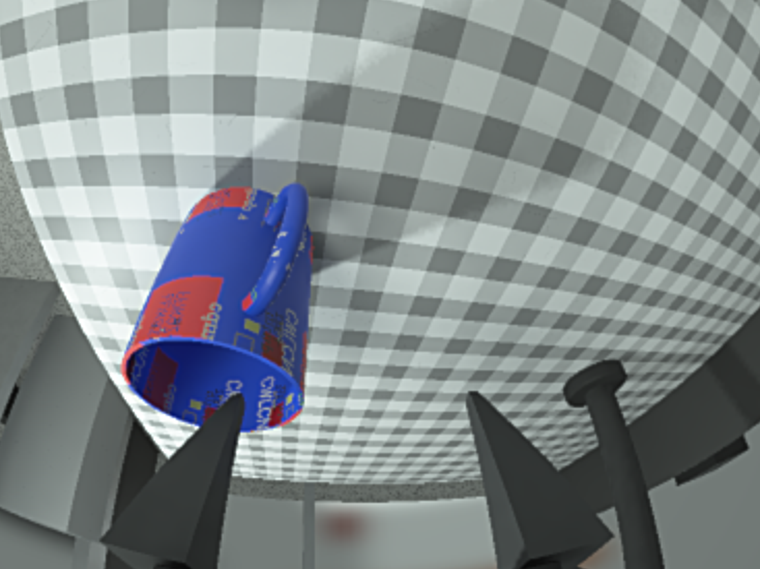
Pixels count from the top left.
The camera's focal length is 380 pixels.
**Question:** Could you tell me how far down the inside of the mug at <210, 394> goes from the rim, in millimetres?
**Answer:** 111

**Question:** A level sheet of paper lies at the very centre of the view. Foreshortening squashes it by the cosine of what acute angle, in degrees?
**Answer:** 45

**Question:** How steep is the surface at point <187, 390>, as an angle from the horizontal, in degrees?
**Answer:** 90

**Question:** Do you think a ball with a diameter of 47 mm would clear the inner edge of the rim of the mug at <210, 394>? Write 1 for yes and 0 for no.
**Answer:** 1

